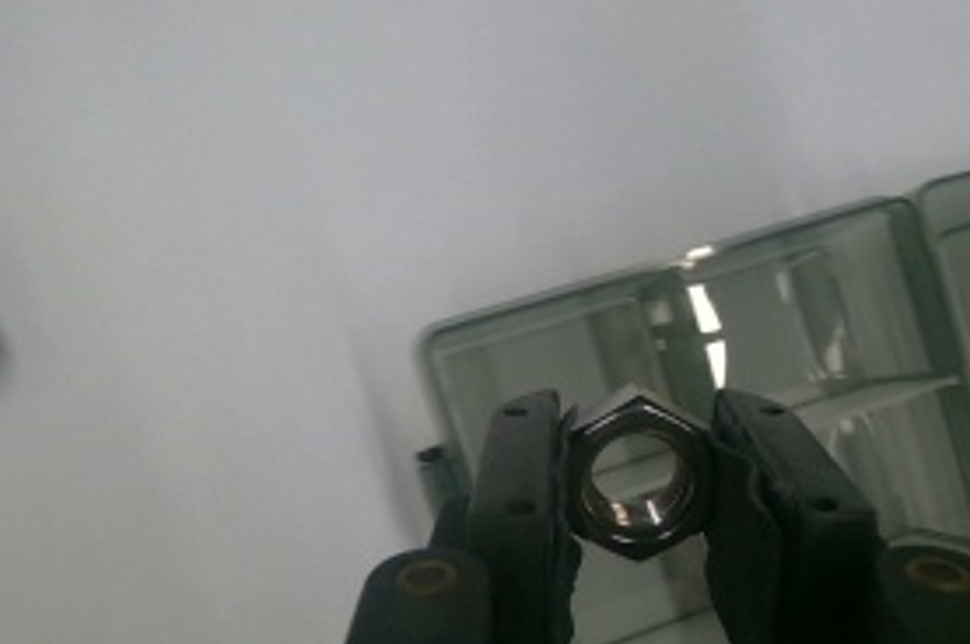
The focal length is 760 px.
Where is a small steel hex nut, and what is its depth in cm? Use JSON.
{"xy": [639, 519], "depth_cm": 9.0}
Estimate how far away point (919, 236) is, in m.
0.214
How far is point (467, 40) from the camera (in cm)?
21.4
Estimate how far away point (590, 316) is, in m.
0.217
